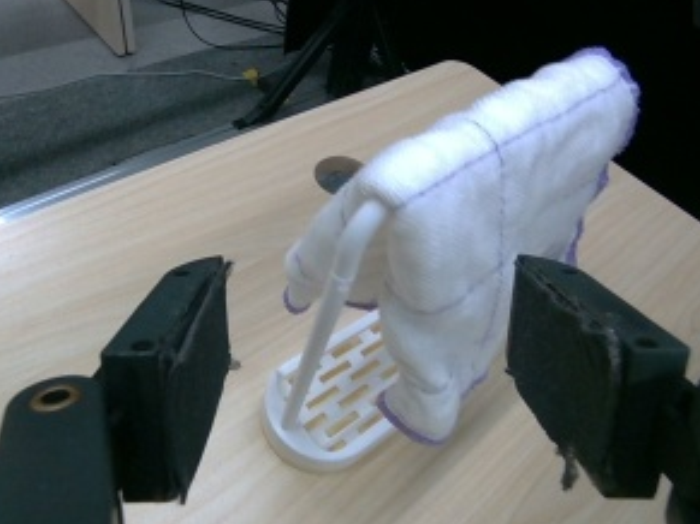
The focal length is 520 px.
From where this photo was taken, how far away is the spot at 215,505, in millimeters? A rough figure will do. Estimated at 261 mm.
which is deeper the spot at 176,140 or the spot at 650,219 I think the spot at 176,140.
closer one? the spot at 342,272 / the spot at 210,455 It's the spot at 342,272.
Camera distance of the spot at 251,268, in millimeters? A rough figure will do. Roughly 355 mm.
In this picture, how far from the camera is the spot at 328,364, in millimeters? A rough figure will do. It's 309 mm away.
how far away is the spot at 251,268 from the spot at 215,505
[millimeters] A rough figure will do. 152 mm or so.
